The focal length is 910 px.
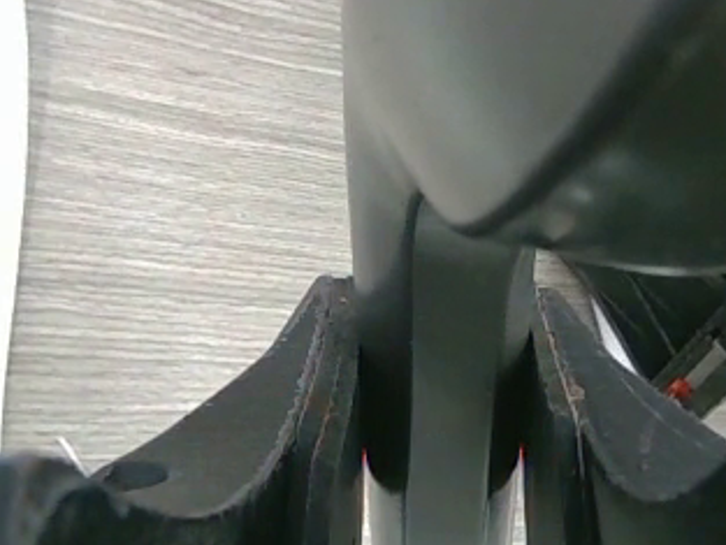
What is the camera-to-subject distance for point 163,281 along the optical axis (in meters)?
0.34

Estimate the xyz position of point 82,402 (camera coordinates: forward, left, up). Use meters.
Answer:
(0.321, 0.093, -0.043)

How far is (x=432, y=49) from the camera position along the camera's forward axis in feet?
0.25

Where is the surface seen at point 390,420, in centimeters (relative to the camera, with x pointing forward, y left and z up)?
(11.8, -0.4, -1.9)

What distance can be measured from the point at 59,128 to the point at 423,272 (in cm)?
26.2

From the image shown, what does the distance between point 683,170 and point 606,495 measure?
0.082 ft

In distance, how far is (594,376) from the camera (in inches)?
4.06

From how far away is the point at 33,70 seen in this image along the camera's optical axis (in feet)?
1.07

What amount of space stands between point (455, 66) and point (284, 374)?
4.8cm

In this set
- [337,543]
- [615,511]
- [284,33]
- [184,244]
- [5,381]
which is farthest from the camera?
[284,33]

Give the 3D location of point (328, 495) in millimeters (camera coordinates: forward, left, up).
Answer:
(93, 3, -22)

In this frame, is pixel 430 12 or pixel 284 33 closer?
pixel 430 12

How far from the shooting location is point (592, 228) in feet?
0.23

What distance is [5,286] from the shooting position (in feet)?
1.01

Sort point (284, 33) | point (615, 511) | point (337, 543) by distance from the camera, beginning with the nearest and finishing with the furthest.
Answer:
point (615, 511), point (337, 543), point (284, 33)

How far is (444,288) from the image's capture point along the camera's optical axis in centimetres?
9.8

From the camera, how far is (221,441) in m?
0.09

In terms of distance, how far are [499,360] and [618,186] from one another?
0.05m

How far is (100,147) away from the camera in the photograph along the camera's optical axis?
334 mm

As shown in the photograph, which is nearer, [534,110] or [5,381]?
[534,110]

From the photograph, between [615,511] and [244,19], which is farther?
[244,19]

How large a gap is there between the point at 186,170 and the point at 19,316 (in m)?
0.08

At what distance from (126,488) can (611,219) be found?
4.3 centimetres
